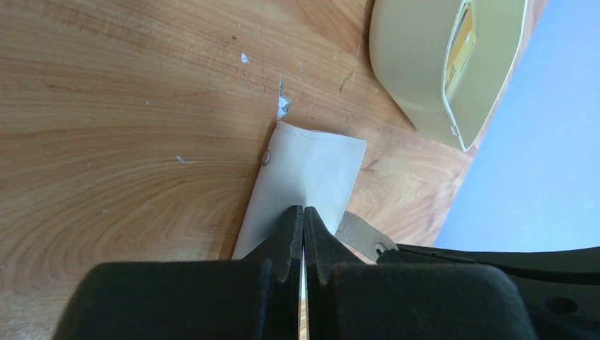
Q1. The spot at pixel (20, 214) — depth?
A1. It's about 7.3 cm away.

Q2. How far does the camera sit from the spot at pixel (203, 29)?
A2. It's 8.9 cm away.

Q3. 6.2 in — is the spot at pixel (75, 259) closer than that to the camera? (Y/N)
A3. Y

